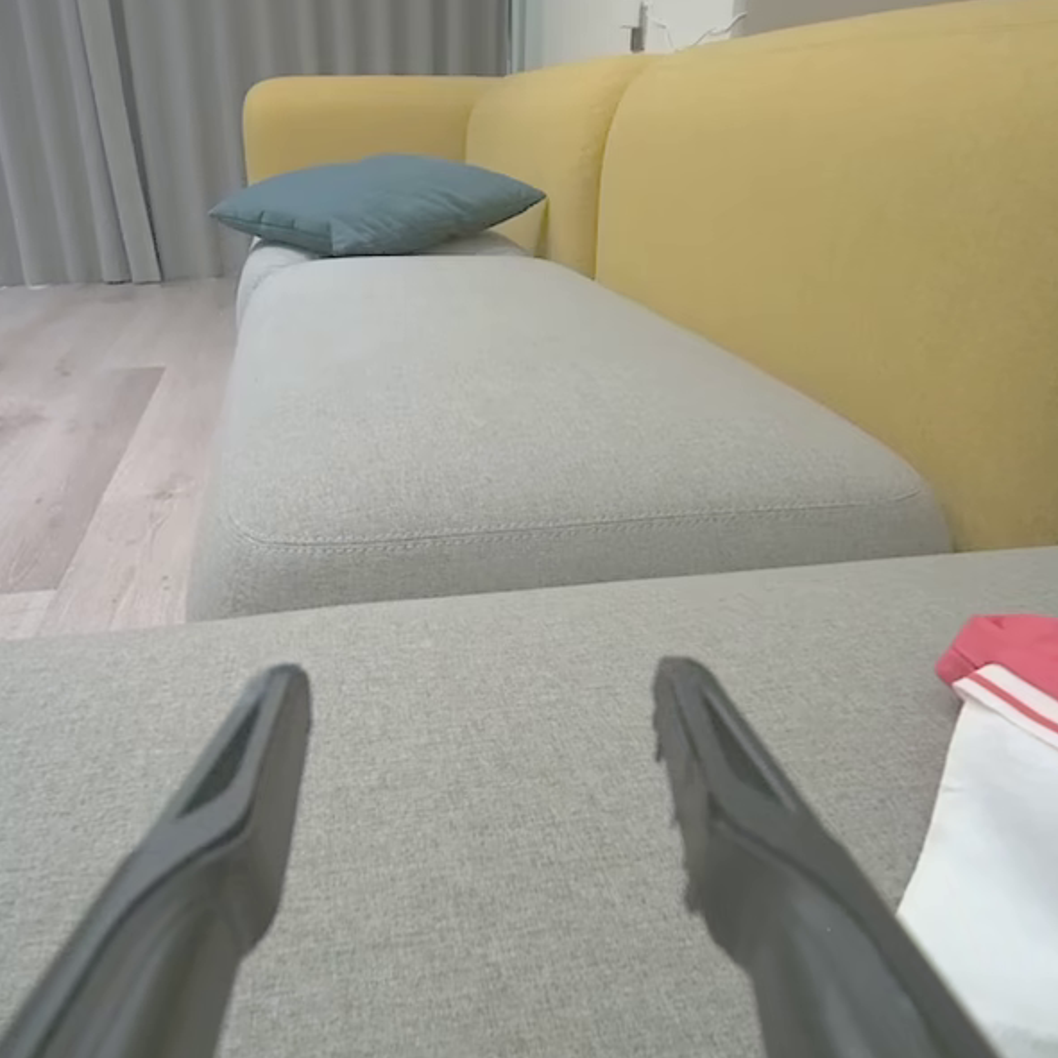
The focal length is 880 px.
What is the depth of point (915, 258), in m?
0.723
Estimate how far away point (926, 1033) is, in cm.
5.9
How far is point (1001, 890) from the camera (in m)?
0.225
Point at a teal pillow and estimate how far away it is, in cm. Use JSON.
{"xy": [383, 204], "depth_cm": 154.8}
